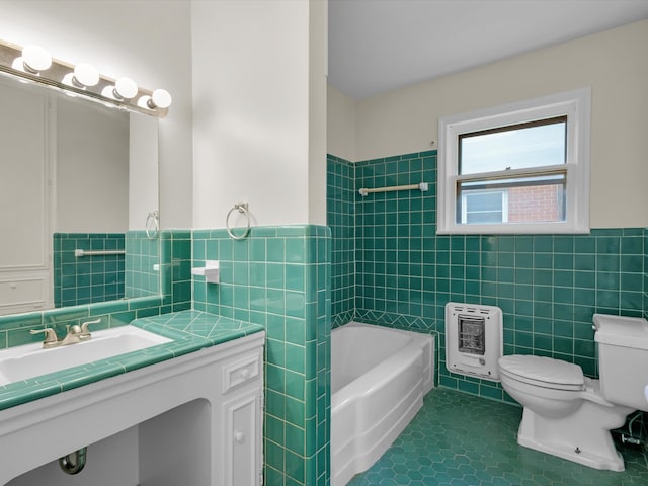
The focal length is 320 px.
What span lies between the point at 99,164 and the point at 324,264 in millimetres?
1074

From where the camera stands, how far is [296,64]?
134 centimetres

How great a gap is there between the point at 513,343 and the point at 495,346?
12 centimetres

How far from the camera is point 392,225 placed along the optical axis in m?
2.85

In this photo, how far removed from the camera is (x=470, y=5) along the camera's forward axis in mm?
1822

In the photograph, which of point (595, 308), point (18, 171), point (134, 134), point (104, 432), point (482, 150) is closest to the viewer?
point (104, 432)

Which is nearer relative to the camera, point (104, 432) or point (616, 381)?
point (104, 432)

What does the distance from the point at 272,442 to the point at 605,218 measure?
2.32 m

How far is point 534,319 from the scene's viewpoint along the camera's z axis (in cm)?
227

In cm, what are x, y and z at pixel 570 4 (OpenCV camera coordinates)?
(137, -132, 180)

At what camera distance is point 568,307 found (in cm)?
215

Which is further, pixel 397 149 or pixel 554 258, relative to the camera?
pixel 397 149

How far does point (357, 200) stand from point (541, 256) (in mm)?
1502

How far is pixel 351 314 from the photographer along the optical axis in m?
3.03

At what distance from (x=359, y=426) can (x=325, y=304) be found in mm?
812

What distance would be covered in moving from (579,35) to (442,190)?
1248 mm

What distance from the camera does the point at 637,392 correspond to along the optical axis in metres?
1.64

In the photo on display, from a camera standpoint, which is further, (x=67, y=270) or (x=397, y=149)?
(x=397, y=149)

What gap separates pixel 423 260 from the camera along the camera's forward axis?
269cm

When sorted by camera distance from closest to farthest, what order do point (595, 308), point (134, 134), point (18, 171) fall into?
1. point (18, 171)
2. point (134, 134)
3. point (595, 308)

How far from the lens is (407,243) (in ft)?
9.08

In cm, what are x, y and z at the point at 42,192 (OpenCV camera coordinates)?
(-108, -19, 125)

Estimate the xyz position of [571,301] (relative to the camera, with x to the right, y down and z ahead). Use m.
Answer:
(1.63, 0.38, 2.14)
